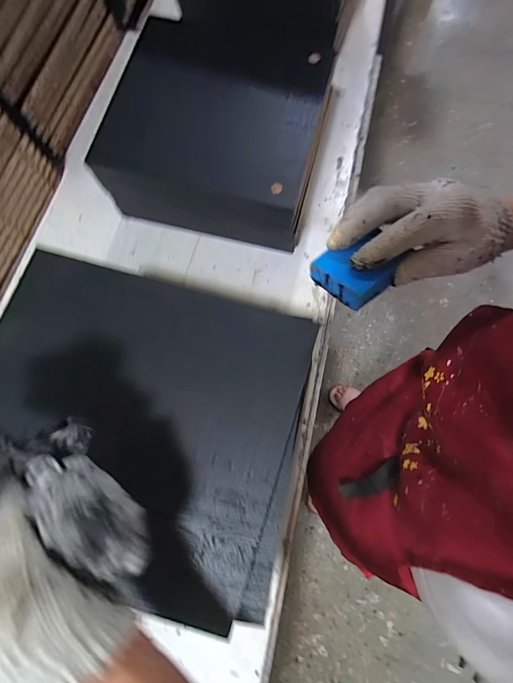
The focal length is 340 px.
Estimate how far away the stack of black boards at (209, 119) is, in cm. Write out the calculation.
Edge pixels: (107, 107), (315, 152)
Real size ~ 32.1 cm
Size in the image = sqrt((315 - 107)**2 + (152 - 107)**2) = 213 px
Distance from the camera = focal length * real size / size in the image = 340 * 32.1 / 213 = 51.2 cm
